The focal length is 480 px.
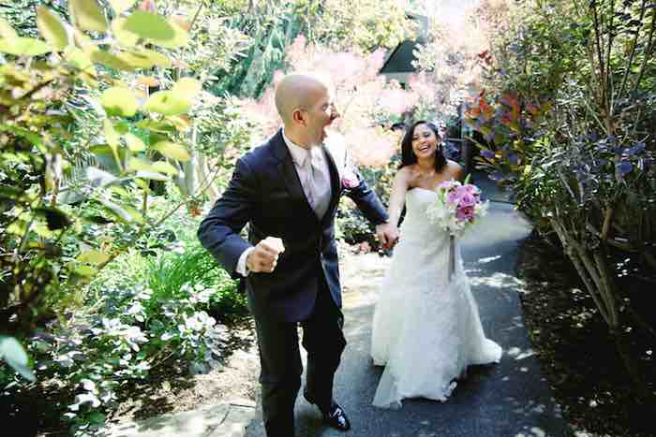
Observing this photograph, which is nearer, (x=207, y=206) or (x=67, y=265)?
(x=67, y=265)

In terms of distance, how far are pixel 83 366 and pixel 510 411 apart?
2.68 metres

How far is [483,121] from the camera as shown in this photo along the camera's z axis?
5820 mm

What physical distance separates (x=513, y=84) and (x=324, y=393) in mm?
4022

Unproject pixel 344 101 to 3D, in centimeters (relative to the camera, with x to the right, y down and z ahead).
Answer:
(25, -179, 729)

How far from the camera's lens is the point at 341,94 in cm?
729

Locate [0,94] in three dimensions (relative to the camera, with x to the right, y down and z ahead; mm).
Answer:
(-480, -182, 699)

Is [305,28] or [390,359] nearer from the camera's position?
[390,359]

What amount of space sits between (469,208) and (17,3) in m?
3.19

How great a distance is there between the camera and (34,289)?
815 millimetres

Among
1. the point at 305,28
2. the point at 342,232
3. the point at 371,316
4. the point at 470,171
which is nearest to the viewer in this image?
the point at 371,316

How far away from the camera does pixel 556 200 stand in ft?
9.95

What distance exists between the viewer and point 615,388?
11.0 feet

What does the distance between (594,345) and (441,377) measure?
62.2 inches

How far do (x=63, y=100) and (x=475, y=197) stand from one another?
305cm

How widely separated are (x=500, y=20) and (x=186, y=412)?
256 inches

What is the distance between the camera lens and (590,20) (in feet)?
10.6

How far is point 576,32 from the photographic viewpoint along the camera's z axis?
3219mm

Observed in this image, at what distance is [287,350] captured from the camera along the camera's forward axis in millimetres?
2512

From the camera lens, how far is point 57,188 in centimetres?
108

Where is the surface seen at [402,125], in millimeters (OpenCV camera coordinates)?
(1670, -2079, 10703)

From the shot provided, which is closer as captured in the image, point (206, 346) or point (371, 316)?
point (206, 346)

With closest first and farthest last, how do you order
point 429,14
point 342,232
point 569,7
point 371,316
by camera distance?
point 569,7
point 371,316
point 342,232
point 429,14
